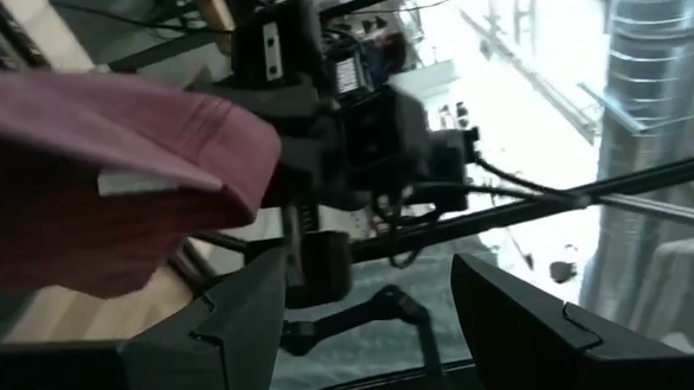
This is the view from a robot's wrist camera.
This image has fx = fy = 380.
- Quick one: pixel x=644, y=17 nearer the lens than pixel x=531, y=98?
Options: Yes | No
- Yes
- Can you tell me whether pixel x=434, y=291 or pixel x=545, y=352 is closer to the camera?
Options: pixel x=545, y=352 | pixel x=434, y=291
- pixel x=545, y=352
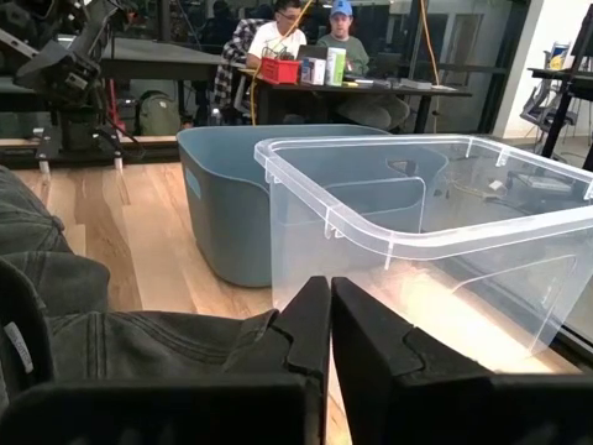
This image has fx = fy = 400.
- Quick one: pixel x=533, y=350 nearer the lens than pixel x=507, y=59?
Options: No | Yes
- Yes
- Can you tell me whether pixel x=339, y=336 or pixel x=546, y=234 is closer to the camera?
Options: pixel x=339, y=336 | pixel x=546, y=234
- pixel x=339, y=336
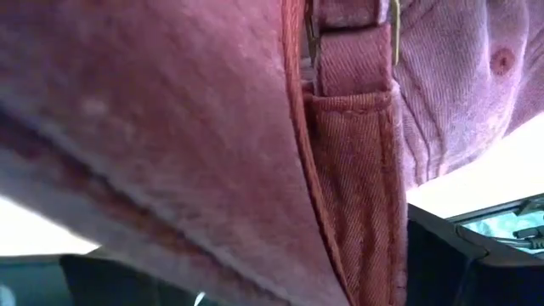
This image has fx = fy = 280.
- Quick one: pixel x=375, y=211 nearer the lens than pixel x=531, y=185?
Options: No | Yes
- Yes
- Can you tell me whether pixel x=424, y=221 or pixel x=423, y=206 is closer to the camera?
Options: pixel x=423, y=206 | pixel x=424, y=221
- pixel x=424, y=221
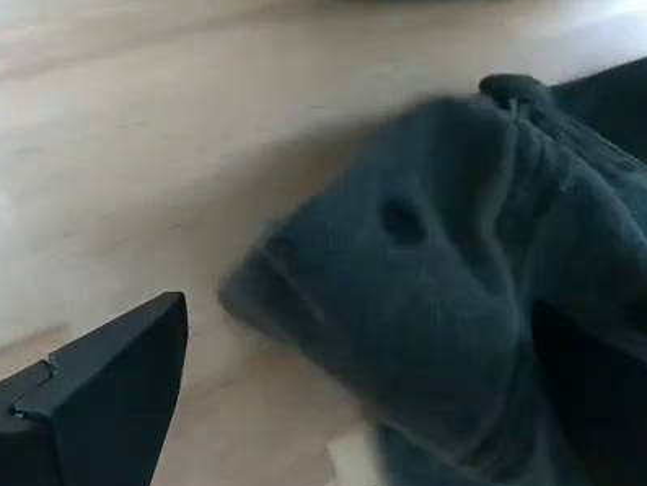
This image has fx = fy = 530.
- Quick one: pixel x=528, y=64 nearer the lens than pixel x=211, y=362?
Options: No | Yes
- No
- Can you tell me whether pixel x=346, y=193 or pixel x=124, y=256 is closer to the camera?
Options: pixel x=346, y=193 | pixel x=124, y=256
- pixel x=346, y=193
